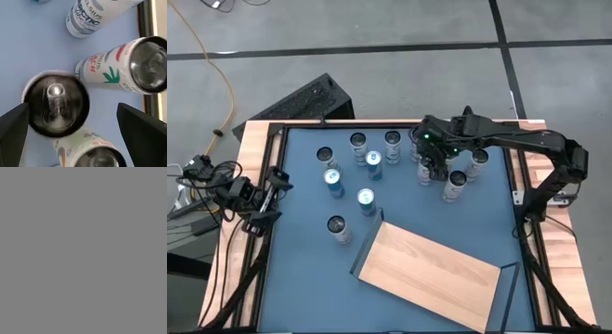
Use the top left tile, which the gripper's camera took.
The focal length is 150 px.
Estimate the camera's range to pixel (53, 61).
It's 271 mm away.
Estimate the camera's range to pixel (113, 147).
It's 135 mm away.
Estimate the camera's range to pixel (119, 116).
It's 104 mm away.
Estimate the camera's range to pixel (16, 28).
It's 253 mm away.
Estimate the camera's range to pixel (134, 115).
It's 89 mm away.
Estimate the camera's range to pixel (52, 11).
It's 277 mm away.
